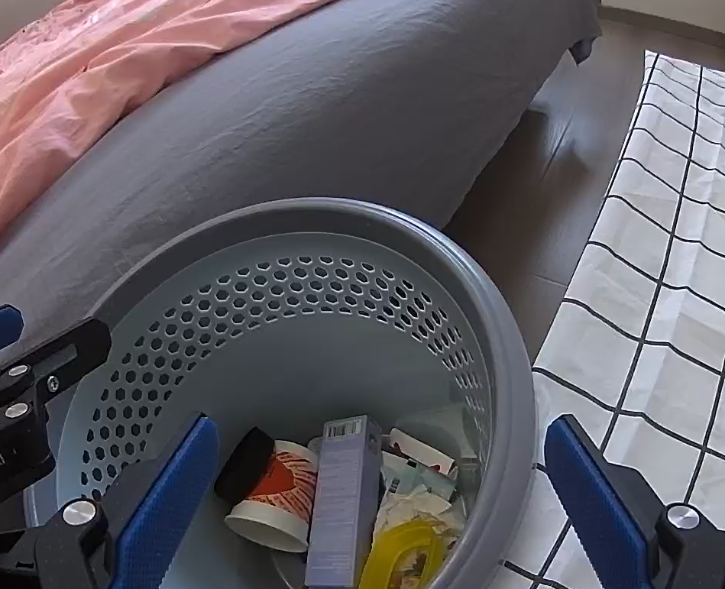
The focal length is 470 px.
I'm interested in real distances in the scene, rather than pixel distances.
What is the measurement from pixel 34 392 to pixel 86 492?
15.7 centimetres

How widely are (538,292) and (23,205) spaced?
78.5cm

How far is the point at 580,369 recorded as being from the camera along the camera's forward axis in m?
0.186

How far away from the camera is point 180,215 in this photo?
0.324 m

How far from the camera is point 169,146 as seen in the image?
13.58 inches

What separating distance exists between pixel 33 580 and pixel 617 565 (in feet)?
0.328

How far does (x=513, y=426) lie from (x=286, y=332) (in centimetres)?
21.8

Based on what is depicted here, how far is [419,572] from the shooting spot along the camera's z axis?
31.2 centimetres

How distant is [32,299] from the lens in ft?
0.899

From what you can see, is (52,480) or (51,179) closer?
(52,480)

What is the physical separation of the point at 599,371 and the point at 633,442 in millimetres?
36

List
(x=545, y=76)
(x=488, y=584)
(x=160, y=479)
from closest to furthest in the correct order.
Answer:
(x=160, y=479) < (x=488, y=584) < (x=545, y=76)

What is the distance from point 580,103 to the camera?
113.2 centimetres

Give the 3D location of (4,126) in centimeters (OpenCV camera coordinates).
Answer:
(-45.7, -21.1, 43.9)

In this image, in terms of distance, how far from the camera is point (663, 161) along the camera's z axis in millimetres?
249

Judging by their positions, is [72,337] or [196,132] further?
[196,132]

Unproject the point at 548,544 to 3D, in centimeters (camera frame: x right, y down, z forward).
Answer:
(6.8, 9.3, 14.6)

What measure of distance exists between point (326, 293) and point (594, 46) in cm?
157.3

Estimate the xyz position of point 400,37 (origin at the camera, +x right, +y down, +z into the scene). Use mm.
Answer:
(39, -277, 452)

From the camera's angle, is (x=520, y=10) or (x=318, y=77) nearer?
(x=318, y=77)

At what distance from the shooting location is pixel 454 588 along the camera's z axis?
0.412ft

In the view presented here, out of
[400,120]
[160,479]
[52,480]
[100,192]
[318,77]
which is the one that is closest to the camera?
[160,479]

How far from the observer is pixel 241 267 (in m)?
0.301
